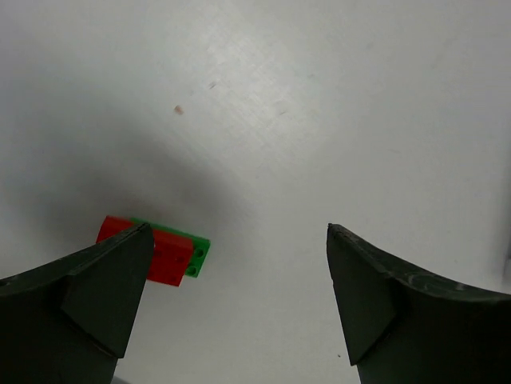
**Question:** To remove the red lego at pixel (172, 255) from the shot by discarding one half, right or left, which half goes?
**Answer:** left

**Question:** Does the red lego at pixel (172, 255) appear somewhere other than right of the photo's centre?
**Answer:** yes

